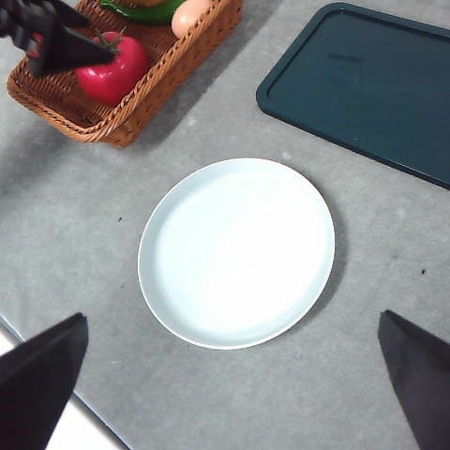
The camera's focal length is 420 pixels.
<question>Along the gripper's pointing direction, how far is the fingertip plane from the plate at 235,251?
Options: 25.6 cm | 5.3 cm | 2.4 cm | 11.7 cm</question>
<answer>25.6 cm</answer>
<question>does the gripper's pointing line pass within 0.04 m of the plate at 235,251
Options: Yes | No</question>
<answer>No</answer>
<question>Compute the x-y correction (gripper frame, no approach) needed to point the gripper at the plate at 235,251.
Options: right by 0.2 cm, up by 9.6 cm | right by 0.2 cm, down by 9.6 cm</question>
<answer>right by 0.2 cm, down by 9.6 cm</answer>
